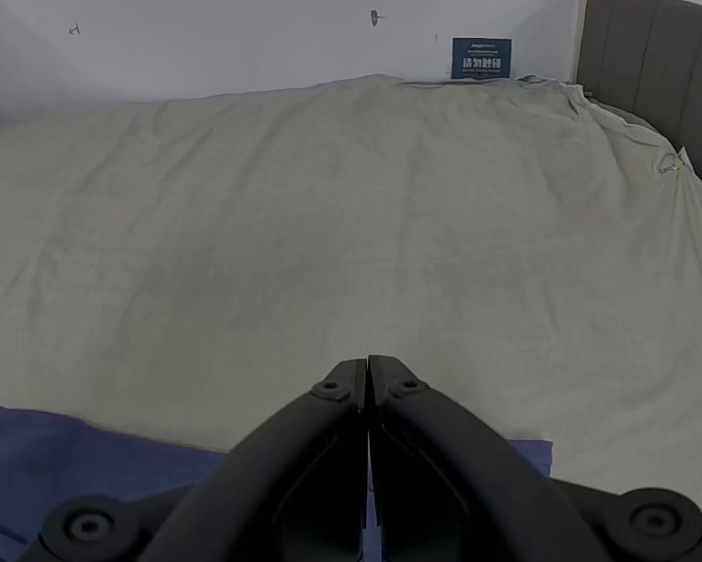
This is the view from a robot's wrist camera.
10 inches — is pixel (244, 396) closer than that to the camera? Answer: no
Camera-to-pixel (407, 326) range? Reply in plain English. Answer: The estimated depth of pixel (407, 326) from the camera is 15.8 inches.
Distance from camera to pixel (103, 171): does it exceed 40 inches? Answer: no
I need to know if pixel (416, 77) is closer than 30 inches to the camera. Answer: no
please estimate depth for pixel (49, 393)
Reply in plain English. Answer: Looking through the camera, pixel (49, 393) is about 13.7 inches away.
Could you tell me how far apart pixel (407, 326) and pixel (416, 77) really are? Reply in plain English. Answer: In the real scene, pixel (407, 326) and pixel (416, 77) are separated by 35.3 inches, point to point.
